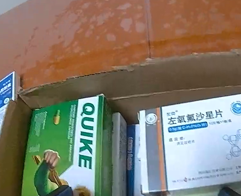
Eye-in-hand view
The Euclidean distance from the white medicine box at x=205, y=145 to the cardboard box at x=186, y=69 measures 0.053 meters.
Seen from the camera, the cardboard box at x=186, y=69 lies at a depth of 0.157 meters.
The estimated depth of the white medicine box at x=205, y=145 from the camera is 0.143 meters.
The range from the camera to pixel x=151, y=2 is 0.375 meters.
Comparing pixel x=144, y=158 with pixel x=116, y=41, the object at greater depth is pixel x=116, y=41.
From the camera's viewpoint, the farther of pixel x=169, y=109 and pixel x=182, y=16 is pixel x=182, y=16.
Pixel x=94, y=63 lies at roughly 0.335 meters from the camera.
